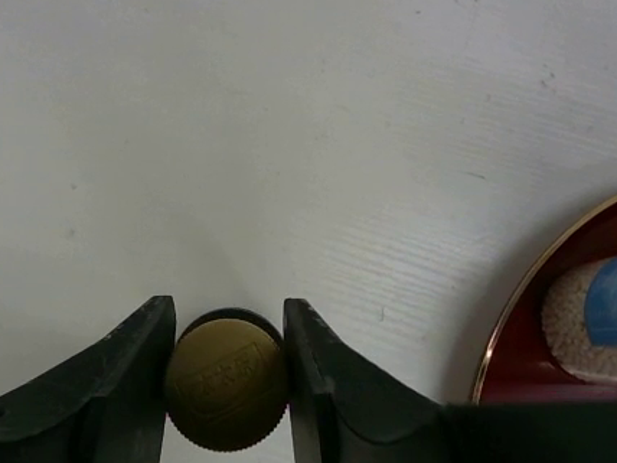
<question>Not the pixel distance, the real one: how far is the table seen at (227, 67) from the gold-capped bottle seen at (224, 385)?</question>
<answer>8.6 inches.</answer>
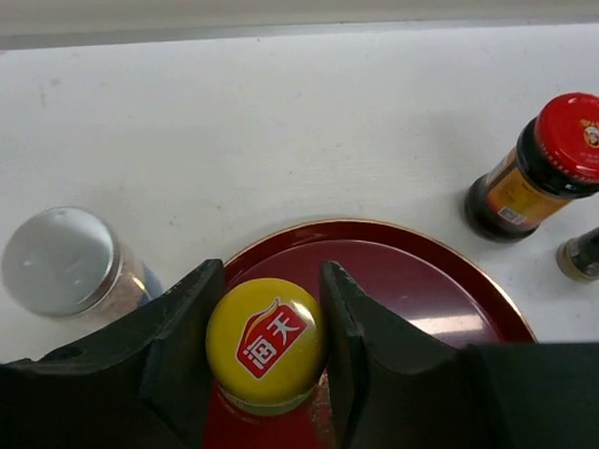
<question>Not the pixel distance, the real one: how far is the surface at (428, 141) from the yellow-capped bottle seen at (266, 344)?</question>
<answer>14.7 inches.</answer>
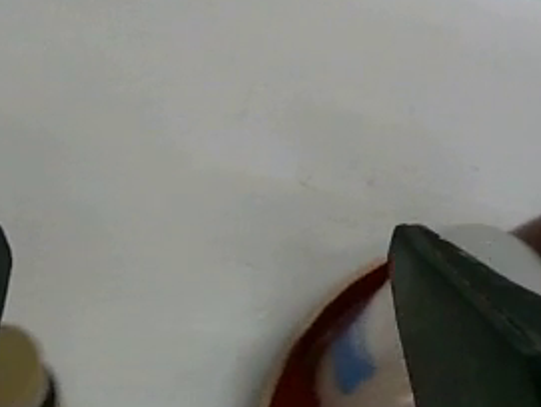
<question>Not the pixel distance, the real one: how far is the surface at (104, 356) from the surface at (468, 8)?</question>
<answer>14.5 inches.</answer>
